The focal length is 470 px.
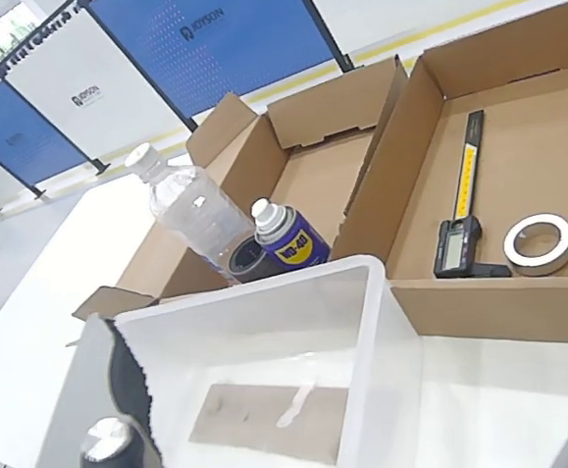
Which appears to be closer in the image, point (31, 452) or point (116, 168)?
point (31, 452)

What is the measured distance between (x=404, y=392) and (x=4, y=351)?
0.836 metres

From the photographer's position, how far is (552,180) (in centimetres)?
37.3

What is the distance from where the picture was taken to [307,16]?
2747mm

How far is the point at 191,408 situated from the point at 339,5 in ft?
8.511

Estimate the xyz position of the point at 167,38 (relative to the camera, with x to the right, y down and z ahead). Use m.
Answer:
(-0.734, -1.250, 3.321)

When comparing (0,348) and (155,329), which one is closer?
(155,329)

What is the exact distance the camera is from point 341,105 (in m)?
0.605

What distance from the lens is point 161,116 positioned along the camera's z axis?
13.286 feet

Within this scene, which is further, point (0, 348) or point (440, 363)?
point (0, 348)

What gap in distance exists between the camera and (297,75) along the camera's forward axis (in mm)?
3096

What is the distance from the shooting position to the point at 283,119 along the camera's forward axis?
26.33 inches

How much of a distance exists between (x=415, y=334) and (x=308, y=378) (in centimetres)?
11.0

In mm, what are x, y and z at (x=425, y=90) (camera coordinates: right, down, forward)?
(157, -160, 525)

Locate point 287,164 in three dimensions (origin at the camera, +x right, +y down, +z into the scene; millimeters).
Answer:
(8, -97, 683)

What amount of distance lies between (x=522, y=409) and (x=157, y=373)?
1.255 feet

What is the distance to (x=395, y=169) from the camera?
469mm

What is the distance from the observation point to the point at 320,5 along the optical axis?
267.3cm

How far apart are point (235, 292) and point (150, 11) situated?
3.236m

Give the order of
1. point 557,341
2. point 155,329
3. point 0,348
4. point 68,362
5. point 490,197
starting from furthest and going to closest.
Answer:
point 0,348
point 68,362
point 155,329
point 490,197
point 557,341

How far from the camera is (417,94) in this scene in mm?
514

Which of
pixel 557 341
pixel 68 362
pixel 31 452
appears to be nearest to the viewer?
pixel 557 341

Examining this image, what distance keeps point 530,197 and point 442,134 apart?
15.9 cm
